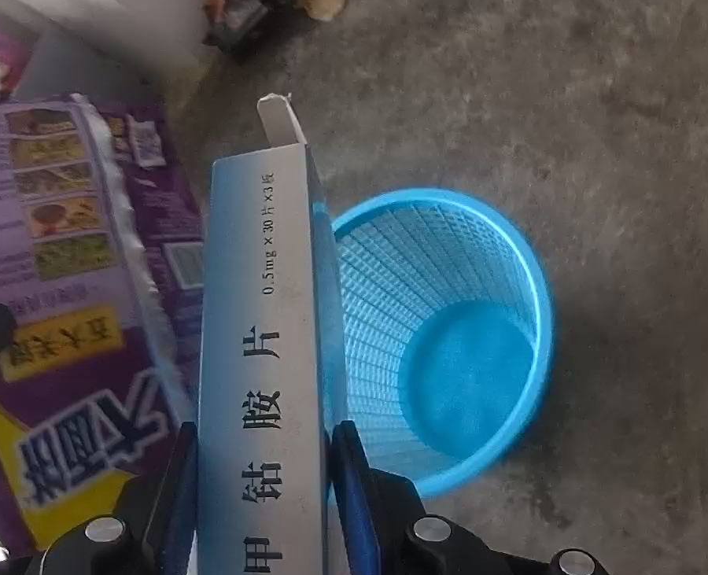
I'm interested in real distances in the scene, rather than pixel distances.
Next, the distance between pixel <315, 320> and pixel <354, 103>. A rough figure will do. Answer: 0.75 meters
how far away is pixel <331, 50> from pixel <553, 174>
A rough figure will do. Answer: 0.52 meters
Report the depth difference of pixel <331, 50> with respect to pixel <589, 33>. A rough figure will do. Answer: 0.28 meters
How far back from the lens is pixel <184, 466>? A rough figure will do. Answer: 0.10 meters
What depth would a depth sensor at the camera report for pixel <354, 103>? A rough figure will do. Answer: 0.80 meters
